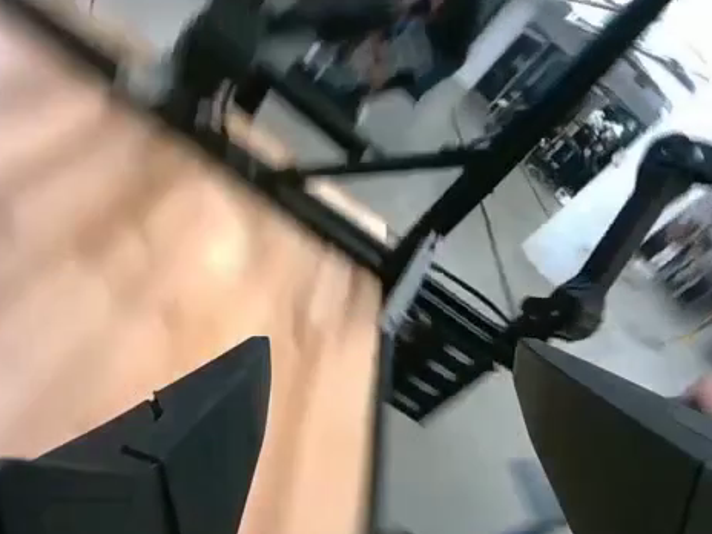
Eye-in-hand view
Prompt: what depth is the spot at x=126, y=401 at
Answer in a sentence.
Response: From where the picture was taken, the spot at x=126, y=401 is about 14.0 in away.

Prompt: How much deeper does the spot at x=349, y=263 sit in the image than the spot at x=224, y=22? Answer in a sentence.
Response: How much farther the spot at x=349, y=263 is than the spot at x=224, y=22 from the camera: 5.9 in.

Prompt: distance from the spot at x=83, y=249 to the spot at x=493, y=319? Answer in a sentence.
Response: distance from the spot at x=83, y=249 to the spot at x=493, y=319 is roughly 23.8 in

